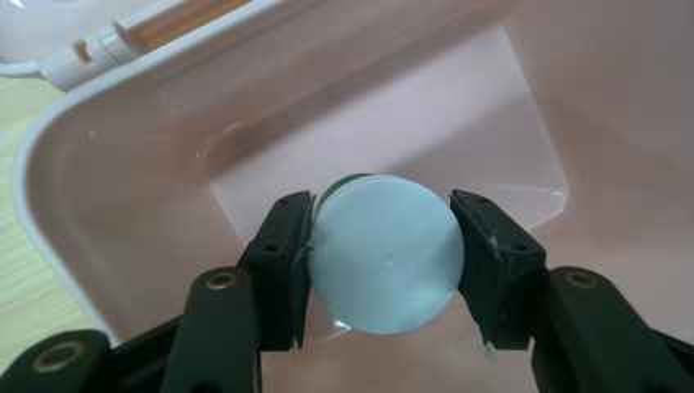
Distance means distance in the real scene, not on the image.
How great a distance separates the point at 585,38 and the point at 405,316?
0.572 feet

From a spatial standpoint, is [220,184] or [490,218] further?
[220,184]

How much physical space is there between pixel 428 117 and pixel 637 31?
103 mm

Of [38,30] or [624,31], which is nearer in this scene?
[624,31]

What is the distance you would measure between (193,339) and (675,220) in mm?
212

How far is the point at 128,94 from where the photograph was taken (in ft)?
0.31

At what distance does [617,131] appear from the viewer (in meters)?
0.18

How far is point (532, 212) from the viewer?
9.28 inches

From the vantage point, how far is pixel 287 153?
21.3 cm

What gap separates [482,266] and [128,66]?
0.10m

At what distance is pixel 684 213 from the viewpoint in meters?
0.16

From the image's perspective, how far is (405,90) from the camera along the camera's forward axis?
215 millimetres

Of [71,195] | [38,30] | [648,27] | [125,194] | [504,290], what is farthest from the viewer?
[38,30]

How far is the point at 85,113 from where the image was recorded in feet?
0.30

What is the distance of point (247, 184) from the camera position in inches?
8.40

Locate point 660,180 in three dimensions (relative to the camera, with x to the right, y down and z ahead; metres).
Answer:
(0.152, -0.008, 0.172)

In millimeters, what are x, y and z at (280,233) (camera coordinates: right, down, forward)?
(-15, 8, 81)

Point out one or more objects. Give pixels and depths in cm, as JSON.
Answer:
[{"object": "small bottle", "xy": [385, 252], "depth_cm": 9.0}]
